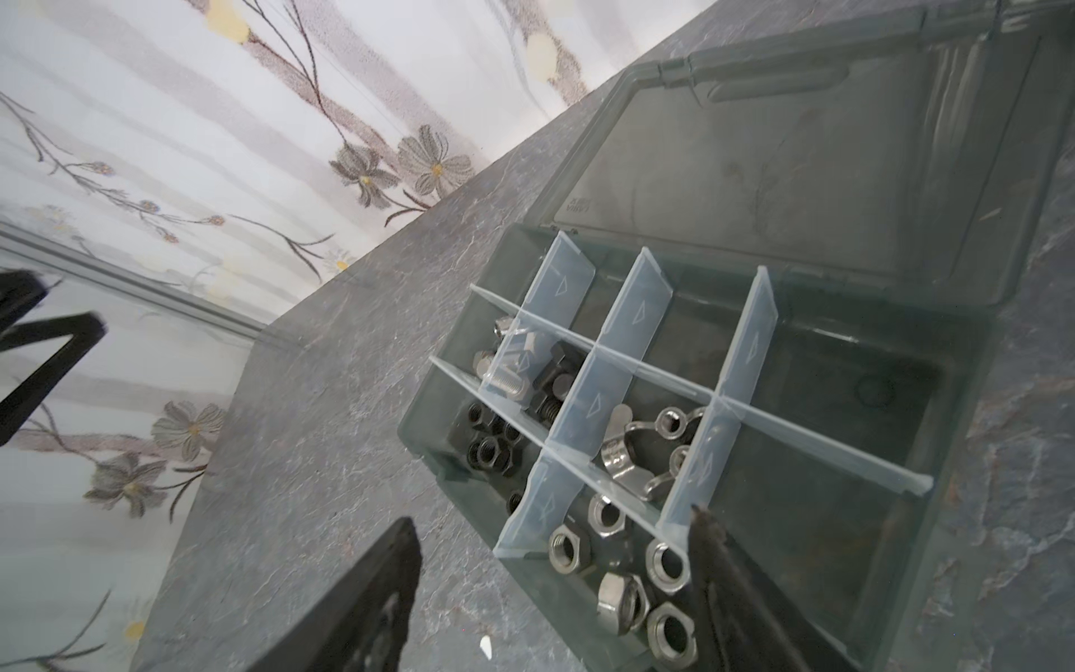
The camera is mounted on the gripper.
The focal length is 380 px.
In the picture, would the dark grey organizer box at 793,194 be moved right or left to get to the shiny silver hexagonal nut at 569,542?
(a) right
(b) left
(b)
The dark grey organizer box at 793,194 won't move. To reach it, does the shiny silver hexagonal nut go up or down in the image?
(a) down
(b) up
(b)
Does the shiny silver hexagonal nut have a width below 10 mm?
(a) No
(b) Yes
(a)
